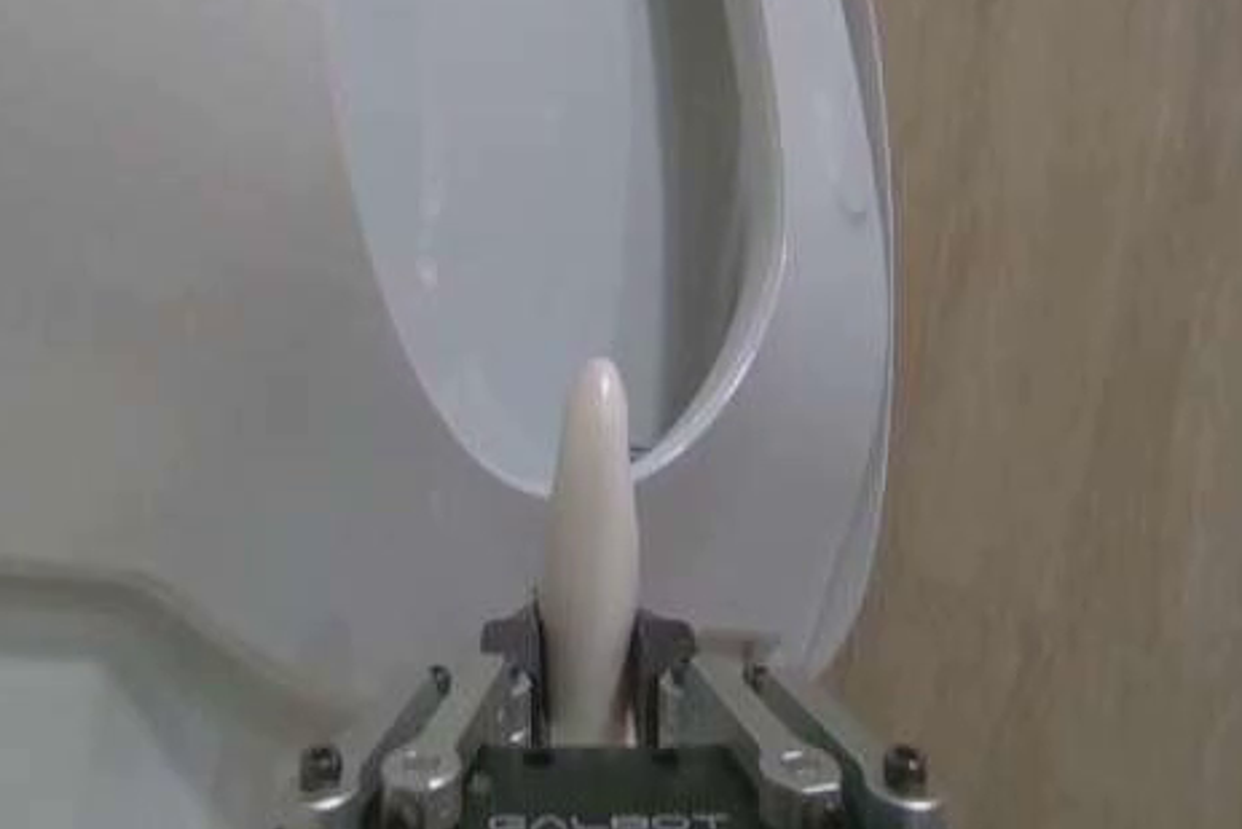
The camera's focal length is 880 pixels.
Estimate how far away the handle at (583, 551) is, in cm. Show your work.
Actual size ≈ 2.1 cm
Opposite edges: (545, 551), (639, 551)
Apparent size = 639 - 545 = 94 px
Depth = focal length × actual size / apparent size = 880 × 2.1 / 94 = 19.7 cm
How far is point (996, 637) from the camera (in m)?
0.61
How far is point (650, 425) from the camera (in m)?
0.39
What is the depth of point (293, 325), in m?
0.23
